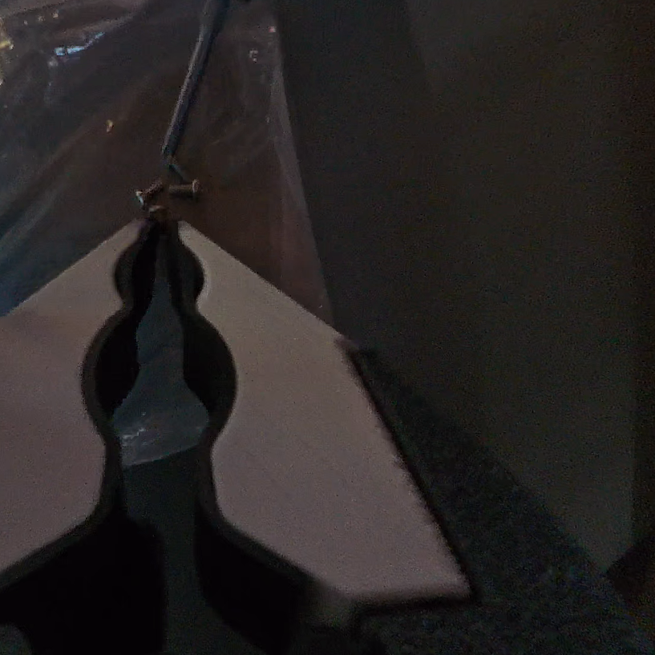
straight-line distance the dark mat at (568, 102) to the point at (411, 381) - 3 inches
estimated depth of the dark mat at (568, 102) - 7 inches
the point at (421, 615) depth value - 3 inches
